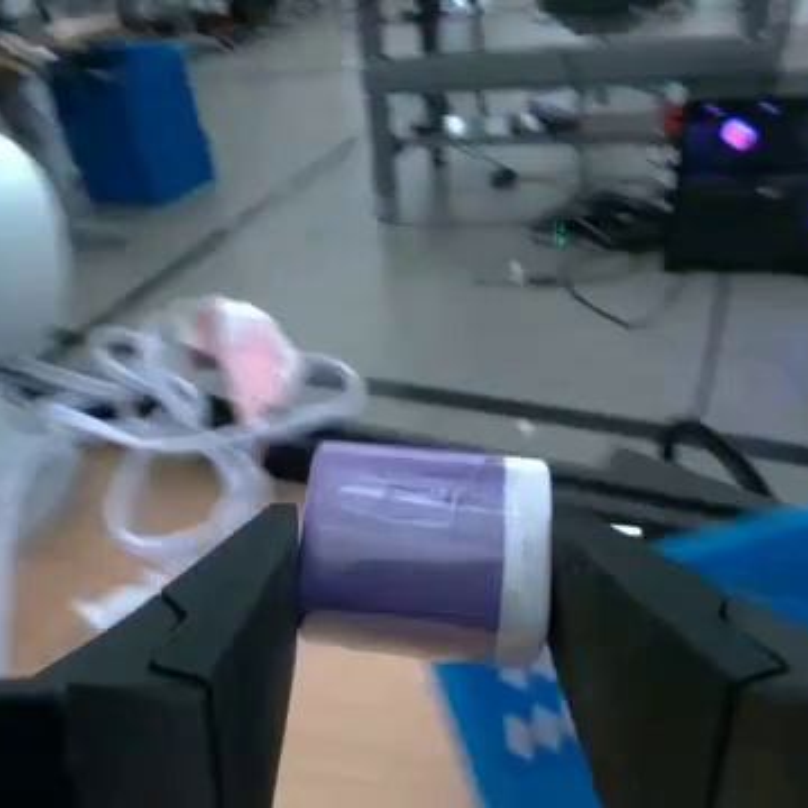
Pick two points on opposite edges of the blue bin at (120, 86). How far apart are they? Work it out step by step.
Physical size ≈ 55.7 cm
Opposite edges: (68, 142), (193, 107)
Size in pixels = √((193 − 68)² + (142 − 107)²) = 130 px
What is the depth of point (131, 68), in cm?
282.9
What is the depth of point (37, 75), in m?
2.916
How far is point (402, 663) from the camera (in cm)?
21.5
